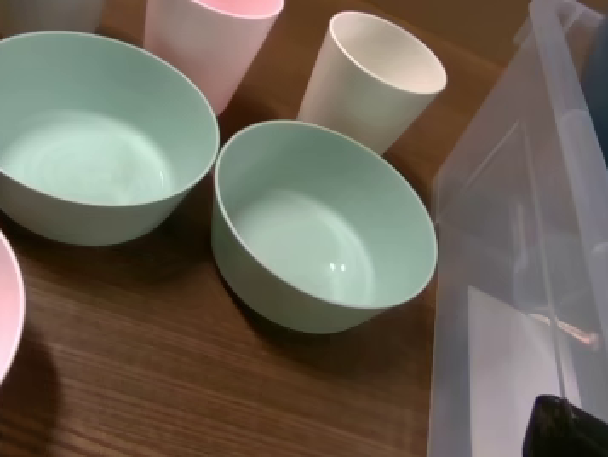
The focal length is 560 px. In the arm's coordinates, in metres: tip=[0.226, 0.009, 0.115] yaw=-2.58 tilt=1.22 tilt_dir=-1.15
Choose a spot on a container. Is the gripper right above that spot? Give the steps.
Container: pixel (571, 321)
Where the gripper would land: below the image
Offset right in the image: about 0.113 m
Offset up in the image: about 0.057 m
Image right, in the arm's axes = (cos(yaw), sin(yaw)) = (cos(-2.58), sin(-2.58)) = (-0.846, -0.533)
Image up, in the arm's axes = (-sin(yaw), cos(yaw)) = (0.533, -0.846)
Move = offset right * image right + offset up * image up = 0.113 * (-0.846, -0.533) + 0.057 * (0.533, -0.846) = (-0.065, -0.108) m
Target = tip + move = (0.226, 0.009) + (-0.065, -0.108) = (0.161, -0.099) m
Length of the move = sqrt((-0.065)^2 + (-0.108)^2) = 0.126 m
Lined up (within 0.02 m)? 0.126 >= 0.02, so no
